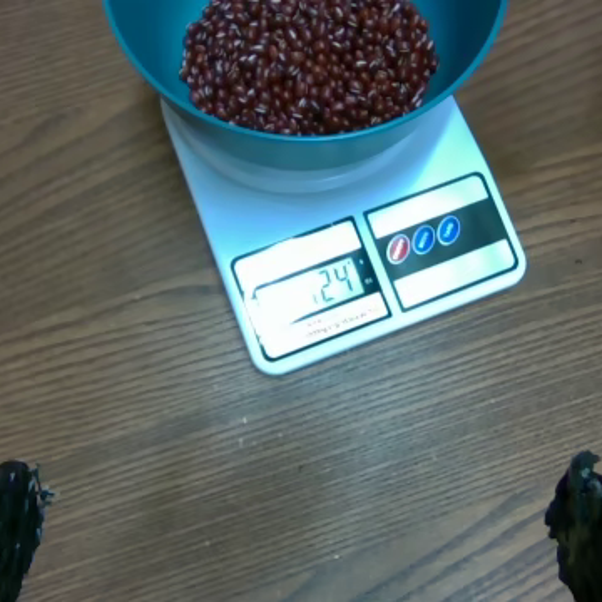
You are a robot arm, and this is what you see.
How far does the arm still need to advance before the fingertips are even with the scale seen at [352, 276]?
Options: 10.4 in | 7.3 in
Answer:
7.3 in
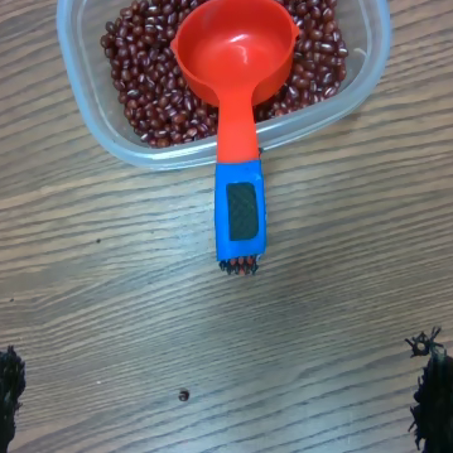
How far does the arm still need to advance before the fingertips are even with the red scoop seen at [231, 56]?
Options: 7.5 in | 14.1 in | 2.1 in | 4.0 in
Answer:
7.5 in
